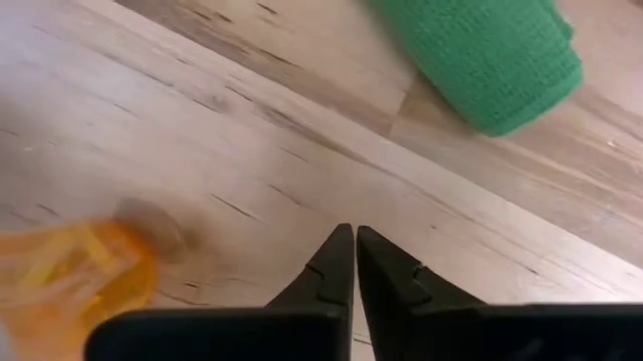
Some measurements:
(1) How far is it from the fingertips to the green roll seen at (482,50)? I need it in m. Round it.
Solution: Approx. 0.07 metres.
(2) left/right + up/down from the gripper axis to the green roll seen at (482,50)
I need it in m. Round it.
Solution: Right: 0.03 metres, then up: 0.06 metres.
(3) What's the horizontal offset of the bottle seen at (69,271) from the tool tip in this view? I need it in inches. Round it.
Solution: Left: 3 inches.
